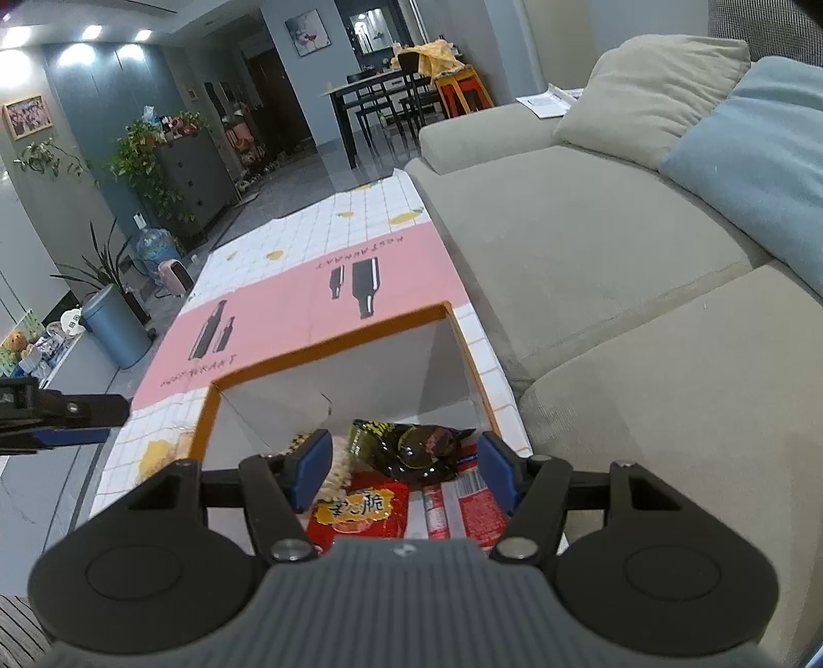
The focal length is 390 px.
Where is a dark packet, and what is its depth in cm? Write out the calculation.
Position in the image: (410, 453)
Edges: (349, 448), (456, 456)
Span in the image = sqrt((456 - 349)**2 + (456 - 448)**2) = 107 px
Actual span ~ 8.4 cm
Depth = focal length * actual span / span in the image = 390 * 8.4 / 107 = 30.6 cm
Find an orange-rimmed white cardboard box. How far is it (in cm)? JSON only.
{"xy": [407, 367], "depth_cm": 31.8}
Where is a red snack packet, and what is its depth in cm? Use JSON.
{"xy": [373, 511], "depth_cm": 26.9}
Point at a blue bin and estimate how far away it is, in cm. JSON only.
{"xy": [107, 314], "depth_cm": 145.4}
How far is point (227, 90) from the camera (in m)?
4.141
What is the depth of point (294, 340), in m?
0.522
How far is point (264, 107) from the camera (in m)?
4.503
